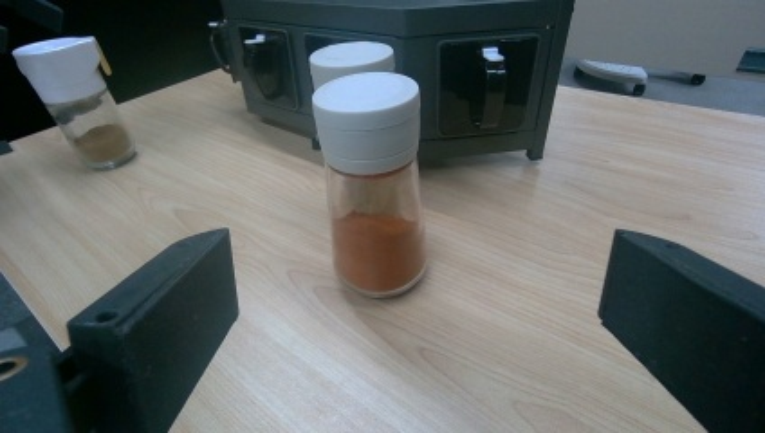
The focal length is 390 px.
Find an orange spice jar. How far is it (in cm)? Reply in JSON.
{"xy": [365, 103], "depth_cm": 21.2}
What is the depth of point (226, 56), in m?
0.577
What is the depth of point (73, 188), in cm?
45.7
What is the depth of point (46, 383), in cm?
5.0
